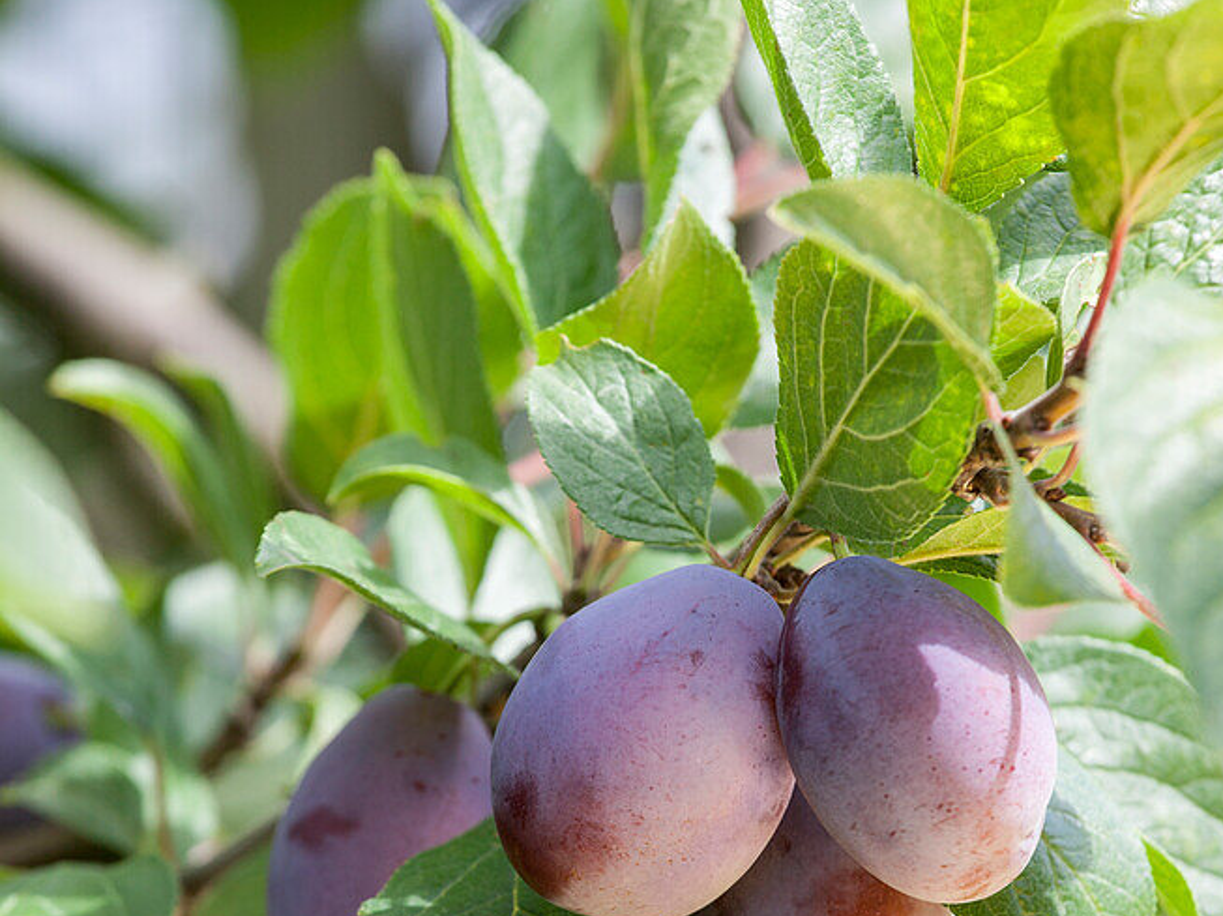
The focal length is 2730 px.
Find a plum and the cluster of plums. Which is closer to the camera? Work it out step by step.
Plum: pixel (364, 845), depth ~ 38.0 cm
Cluster of plums: pixel (710, 810), depth ~ 31.8 cm
Compare the depths: 31.8 < 38.0
Answer: cluster of plums
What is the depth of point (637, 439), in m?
0.346
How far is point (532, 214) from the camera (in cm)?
40.3
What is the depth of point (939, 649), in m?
0.314
